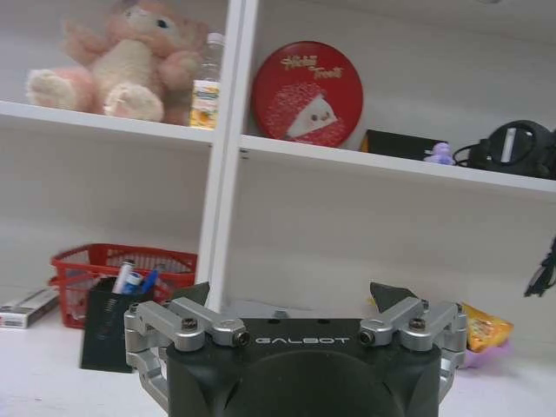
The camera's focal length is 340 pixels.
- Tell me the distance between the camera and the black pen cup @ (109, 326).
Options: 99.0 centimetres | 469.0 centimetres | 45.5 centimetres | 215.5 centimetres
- 45.5 centimetres
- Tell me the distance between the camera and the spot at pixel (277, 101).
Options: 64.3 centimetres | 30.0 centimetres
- 64.3 centimetres
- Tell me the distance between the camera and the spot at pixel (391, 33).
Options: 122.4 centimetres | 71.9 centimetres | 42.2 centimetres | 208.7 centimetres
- 71.9 centimetres
